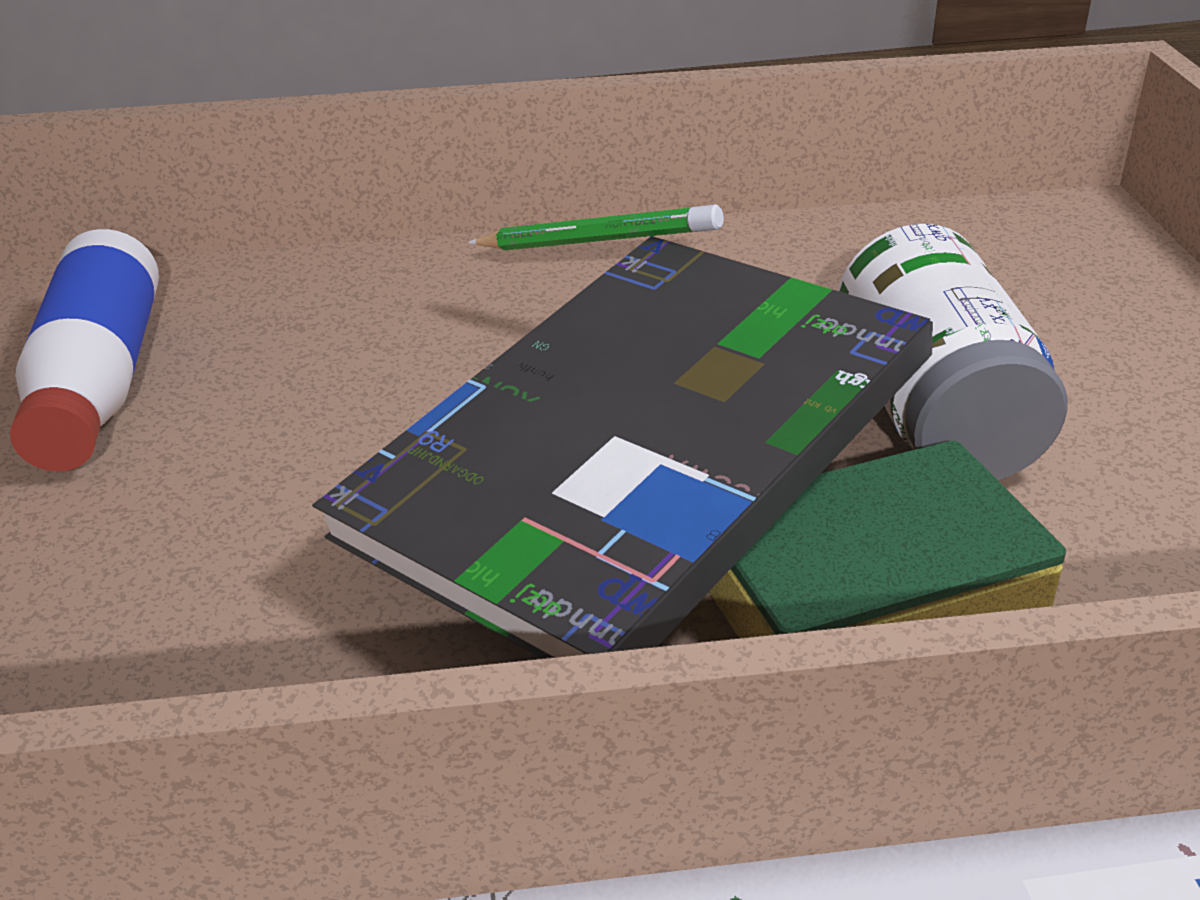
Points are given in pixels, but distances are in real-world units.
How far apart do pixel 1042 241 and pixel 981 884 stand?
15.08 inches

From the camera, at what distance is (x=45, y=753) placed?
318 mm

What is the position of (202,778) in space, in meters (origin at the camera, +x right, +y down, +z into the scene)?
(-0.097, 0.080, 0.330)

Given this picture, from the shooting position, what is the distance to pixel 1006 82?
2.192 ft

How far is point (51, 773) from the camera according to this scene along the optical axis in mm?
322

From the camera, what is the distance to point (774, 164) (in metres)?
0.679

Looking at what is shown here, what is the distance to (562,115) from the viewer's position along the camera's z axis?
25.56 inches

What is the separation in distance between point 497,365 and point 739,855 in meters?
0.202

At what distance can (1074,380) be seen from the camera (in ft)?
1.848

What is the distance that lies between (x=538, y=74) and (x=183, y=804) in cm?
270.2

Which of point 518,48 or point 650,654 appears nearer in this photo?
point 650,654

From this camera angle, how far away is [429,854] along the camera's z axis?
35.8 cm

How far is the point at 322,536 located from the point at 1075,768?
0.267 m

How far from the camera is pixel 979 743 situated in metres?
0.360

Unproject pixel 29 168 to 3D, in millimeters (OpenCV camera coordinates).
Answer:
(-267, -132, 631)

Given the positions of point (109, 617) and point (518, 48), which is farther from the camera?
point (518, 48)
